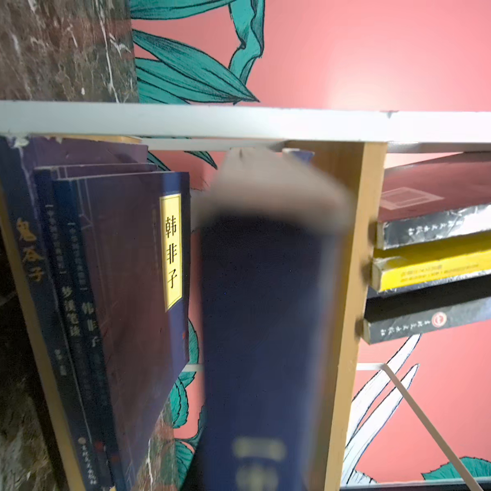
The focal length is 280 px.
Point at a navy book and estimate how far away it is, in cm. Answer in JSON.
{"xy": [127, 212], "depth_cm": 16.5}
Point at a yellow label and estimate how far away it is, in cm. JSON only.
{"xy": [170, 201], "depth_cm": 22.4}
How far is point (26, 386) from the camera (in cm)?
18.0
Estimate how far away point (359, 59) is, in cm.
42.6
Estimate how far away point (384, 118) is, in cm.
11.8
